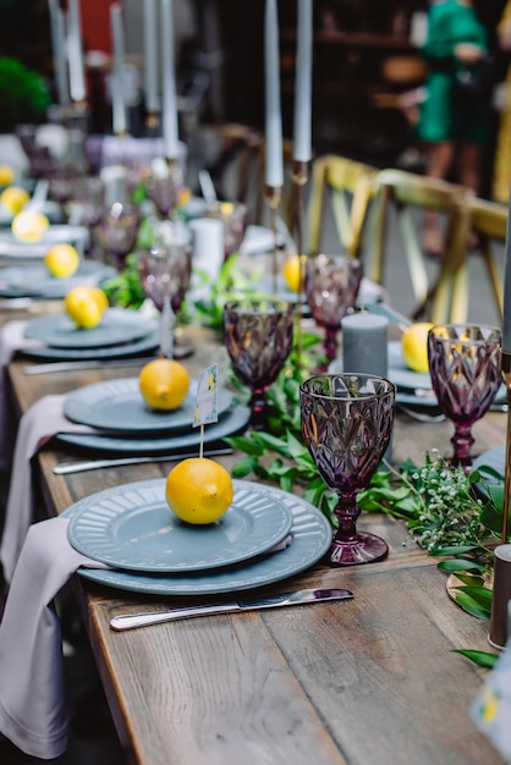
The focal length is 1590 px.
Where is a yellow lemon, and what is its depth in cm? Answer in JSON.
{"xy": [199, 490], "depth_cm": 154.6}
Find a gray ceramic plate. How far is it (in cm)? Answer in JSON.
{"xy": [238, 574], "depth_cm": 147.6}
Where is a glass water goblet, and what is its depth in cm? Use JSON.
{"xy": [349, 449], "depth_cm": 150.4}
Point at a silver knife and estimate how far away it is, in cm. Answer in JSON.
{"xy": [227, 606], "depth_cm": 143.9}
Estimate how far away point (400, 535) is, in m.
1.60
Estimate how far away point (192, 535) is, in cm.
155.6
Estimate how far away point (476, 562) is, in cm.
151.3
